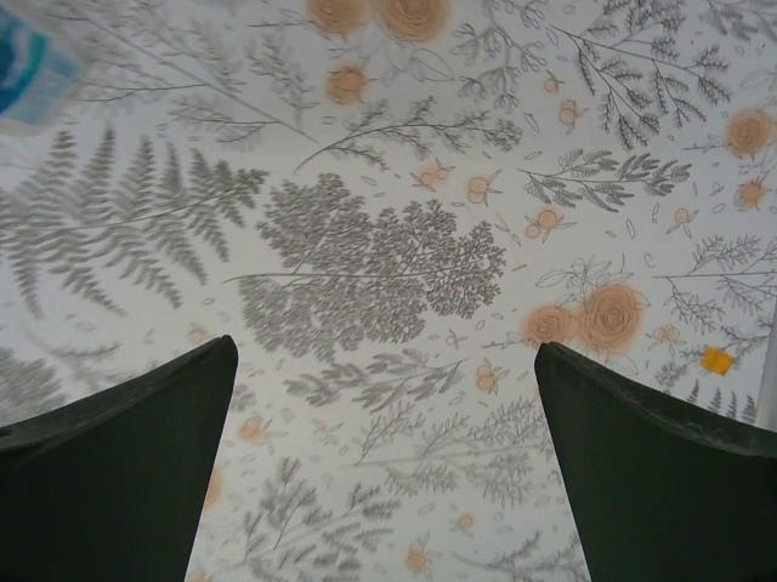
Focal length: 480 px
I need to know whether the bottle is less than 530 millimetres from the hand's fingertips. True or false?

True.

